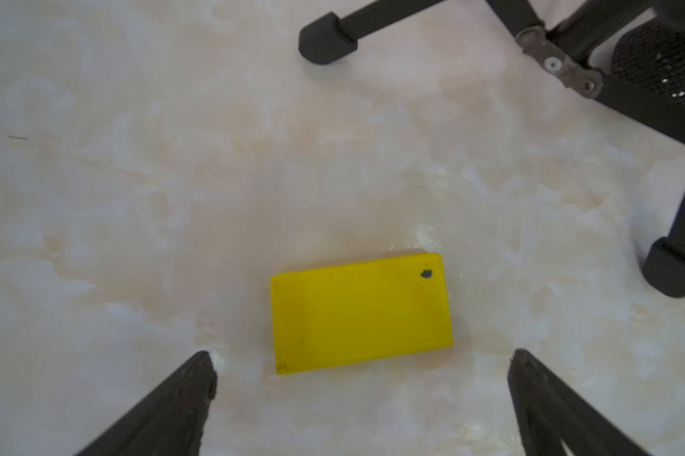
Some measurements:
The forward offset of the loose yellow brick at (361, 313) from the gripper's fingertips along the gripper's axis is 1.3 cm.
